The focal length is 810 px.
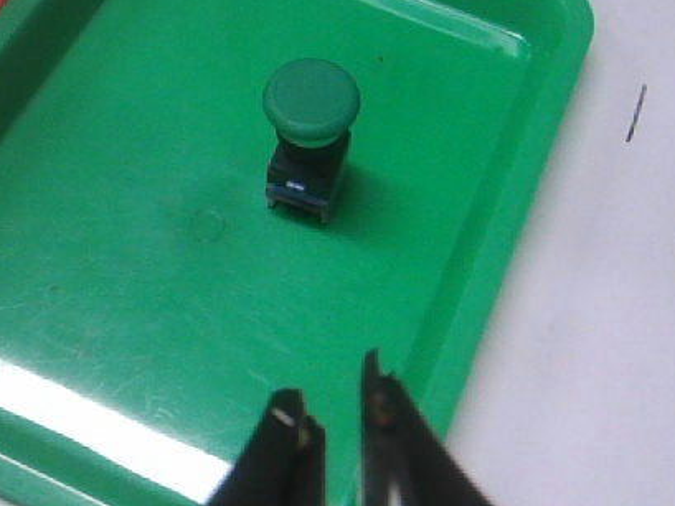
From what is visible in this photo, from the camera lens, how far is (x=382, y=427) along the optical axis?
9.7cm

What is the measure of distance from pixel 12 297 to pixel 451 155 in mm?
209

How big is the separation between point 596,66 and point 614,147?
49 millimetres

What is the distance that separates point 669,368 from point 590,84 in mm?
150

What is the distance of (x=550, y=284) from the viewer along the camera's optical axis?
0.367 metres

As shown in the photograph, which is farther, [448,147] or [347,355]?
[448,147]

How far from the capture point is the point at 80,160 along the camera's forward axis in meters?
0.375

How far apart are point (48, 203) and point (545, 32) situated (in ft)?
0.837

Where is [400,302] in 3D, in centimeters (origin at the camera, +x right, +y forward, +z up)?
(2.7, 35.7, -2.2)

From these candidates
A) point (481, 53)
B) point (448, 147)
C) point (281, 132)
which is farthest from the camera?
point (481, 53)

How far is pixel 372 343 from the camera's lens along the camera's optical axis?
348 mm

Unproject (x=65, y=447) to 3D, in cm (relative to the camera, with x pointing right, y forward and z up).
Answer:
(-10.6, 32.0, -7.6)

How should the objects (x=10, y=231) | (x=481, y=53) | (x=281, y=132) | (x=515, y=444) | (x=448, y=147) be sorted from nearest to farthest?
(x=281, y=132) < (x=515, y=444) < (x=10, y=231) < (x=448, y=147) < (x=481, y=53)

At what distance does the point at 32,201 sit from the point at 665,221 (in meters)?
0.292

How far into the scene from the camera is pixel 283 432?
3.78 inches

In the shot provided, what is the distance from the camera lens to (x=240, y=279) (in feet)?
1.169

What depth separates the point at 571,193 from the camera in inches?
15.28

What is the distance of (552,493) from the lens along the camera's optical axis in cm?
32.9

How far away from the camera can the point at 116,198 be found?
368mm

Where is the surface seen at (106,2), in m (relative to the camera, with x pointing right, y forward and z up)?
(-0.119, 0.414, 0.129)

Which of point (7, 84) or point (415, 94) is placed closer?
point (7, 84)

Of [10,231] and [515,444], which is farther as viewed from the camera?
[10,231]

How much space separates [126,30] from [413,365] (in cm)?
22.2
